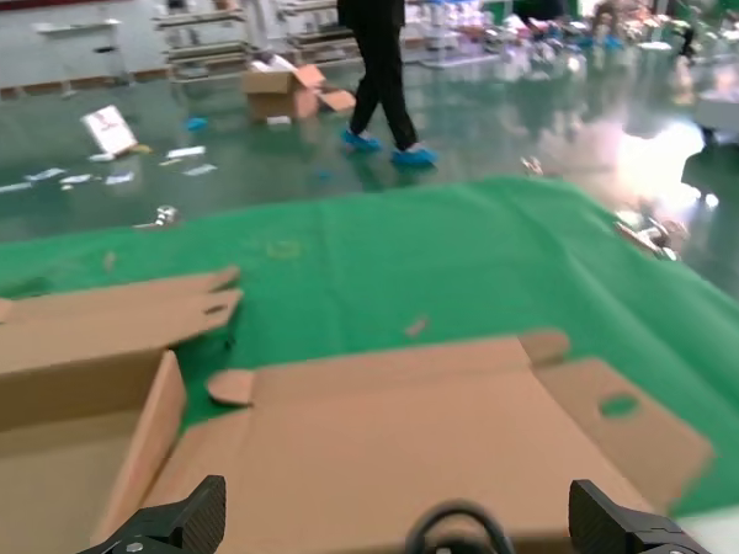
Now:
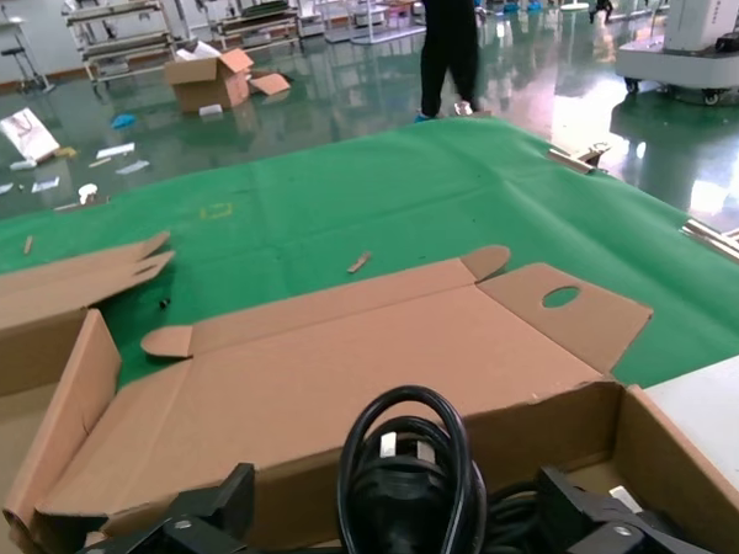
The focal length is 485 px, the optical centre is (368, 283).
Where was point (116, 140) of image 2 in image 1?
[188, 142]
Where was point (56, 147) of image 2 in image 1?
[132, 143]
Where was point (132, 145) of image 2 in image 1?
[202, 148]
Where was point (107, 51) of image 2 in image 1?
[190, 55]
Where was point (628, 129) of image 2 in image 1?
[701, 181]
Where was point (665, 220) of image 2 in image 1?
[734, 322]
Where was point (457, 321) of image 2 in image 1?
[510, 413]
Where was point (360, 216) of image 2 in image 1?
[421, 273]
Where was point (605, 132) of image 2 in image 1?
[676, 182]
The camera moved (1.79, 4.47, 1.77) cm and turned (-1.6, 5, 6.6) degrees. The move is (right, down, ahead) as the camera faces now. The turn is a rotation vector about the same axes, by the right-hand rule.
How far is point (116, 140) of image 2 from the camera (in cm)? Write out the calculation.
Match in image 1: (188, 142)
Lens distortion: small
Corrected for the turn = (188, 142) rotated by (1.6, -5, -6.6) degrees = (120, 147)
Disparity in y = 147 − 140 = 7 px, too small to triangulate
Depth by eye ≈ 370.9 cm
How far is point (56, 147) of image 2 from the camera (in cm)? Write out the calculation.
Match in image 1: (132, 143)
Lens distortion: small
Corrected for the turn = (132, 143) rotated by (1.6, -5, -6.6) degrees = (59, 153)
Disparity in y = 153 − 147 = 6 px, too small to triangulate
Depth by eye ≈ 360.4 cm
